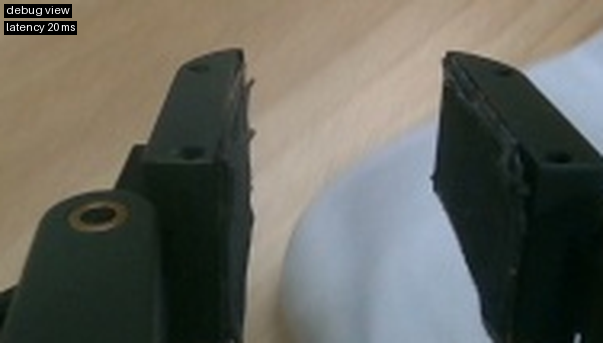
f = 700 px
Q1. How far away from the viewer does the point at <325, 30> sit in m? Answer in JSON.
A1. {"result_m": 0.176}

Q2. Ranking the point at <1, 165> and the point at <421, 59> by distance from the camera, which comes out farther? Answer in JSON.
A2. {"result": "point at <421, 59>"}

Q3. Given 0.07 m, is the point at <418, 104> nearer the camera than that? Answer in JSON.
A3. {"result": false}

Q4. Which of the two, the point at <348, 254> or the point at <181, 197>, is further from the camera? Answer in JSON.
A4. {"result": "point at <348, 254>"}

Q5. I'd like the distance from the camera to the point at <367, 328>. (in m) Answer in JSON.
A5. {"result_m": 0.148}

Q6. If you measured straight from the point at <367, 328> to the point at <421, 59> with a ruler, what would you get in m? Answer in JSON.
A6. {"result_m": 0.069}

